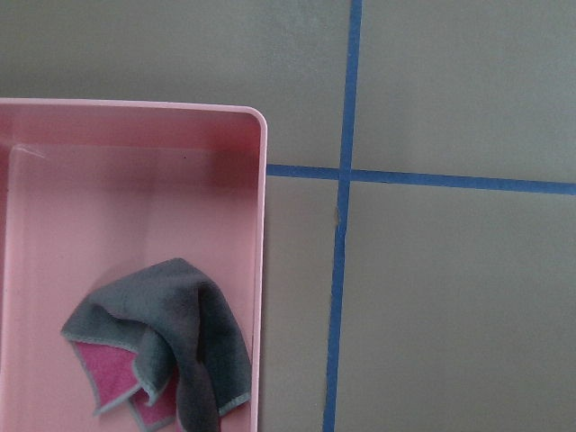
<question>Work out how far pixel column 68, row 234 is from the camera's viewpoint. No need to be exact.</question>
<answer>I'd estimate 37 centimeters.</answer>
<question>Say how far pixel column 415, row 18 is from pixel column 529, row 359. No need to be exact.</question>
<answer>Estimated: 32 centimeters.</answer>
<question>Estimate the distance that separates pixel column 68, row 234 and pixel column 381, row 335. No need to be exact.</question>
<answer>Estimated: 29 centimeters.</answer>
